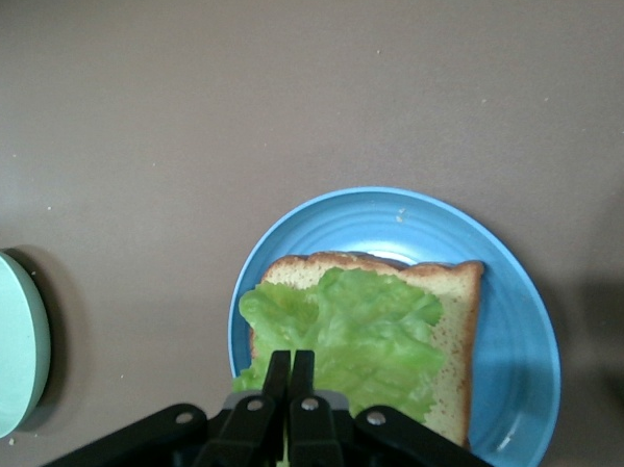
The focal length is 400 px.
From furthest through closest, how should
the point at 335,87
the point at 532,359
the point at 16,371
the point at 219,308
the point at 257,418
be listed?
1. the point at 16,371
2. the point at 219,308
3. the point at 335,87
4. the point at 532,359
5. the point at 257,418

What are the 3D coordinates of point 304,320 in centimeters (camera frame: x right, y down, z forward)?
(-0.3, 3.8, 17.5)

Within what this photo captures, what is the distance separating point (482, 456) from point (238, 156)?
25.1 centimetres

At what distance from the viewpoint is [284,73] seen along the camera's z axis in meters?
0.287

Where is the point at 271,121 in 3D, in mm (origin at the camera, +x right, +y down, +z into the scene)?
(-29, -82, 293)

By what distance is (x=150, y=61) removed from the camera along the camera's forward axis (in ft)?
1.129

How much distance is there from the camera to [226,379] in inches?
12.35

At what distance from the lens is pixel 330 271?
0.635 ft

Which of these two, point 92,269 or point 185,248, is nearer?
point 185,248

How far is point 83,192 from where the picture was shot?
0.384 metres

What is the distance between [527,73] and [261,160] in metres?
0.178

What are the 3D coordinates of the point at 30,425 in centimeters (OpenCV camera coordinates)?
(-29.3, 20.1, 42.5)

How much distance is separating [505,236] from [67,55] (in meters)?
0.424

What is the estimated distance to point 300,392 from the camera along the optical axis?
12.8cm

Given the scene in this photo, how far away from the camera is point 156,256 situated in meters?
0.344

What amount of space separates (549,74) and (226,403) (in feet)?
0.748

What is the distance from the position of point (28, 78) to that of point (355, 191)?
0.395 meters

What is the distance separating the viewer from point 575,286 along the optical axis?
0.210 meters

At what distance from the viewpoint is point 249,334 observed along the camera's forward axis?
27.5cm

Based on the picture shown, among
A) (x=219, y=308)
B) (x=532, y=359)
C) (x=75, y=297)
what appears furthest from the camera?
(x=75, y=297)

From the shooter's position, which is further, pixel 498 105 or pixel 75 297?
pixel 75 297

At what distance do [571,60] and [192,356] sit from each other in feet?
1.073

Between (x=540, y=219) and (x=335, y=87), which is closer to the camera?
(x=540, y=219)
